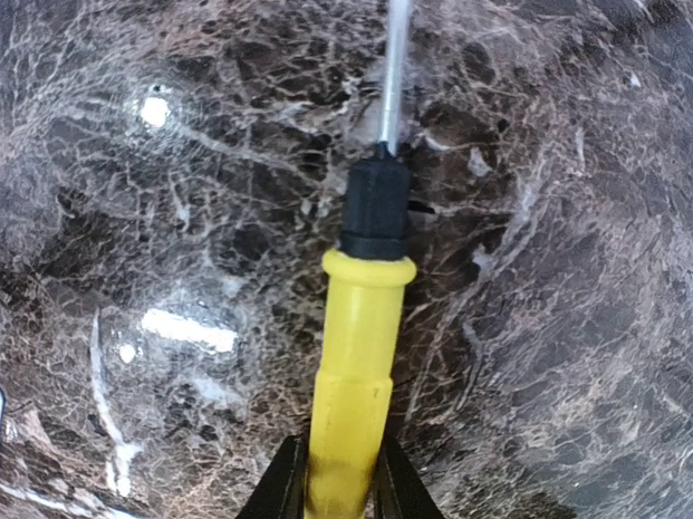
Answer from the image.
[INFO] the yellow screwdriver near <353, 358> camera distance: 3.0 inches
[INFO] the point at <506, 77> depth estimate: 3.2 inches
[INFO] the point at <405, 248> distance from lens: 3.1 inches
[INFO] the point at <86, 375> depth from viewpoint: 3.7 inches
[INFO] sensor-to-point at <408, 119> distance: 3.2 inches
